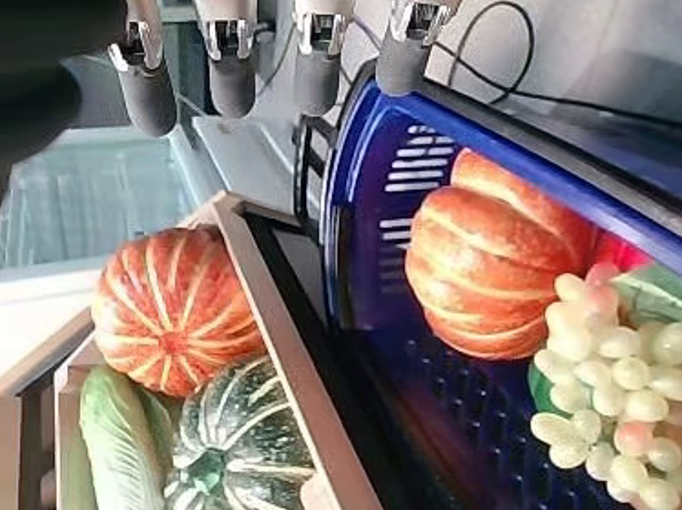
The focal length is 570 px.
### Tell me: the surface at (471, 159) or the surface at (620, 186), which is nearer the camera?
The closer one is the surface at (620, 186).

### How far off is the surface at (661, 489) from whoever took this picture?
It's 39.5 cm away.

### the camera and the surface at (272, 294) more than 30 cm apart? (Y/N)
Y

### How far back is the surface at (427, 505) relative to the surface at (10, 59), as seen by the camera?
The surface at (427, 505) is 41.5 cm farther back.

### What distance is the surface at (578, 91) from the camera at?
The depth is 75.2 cm.

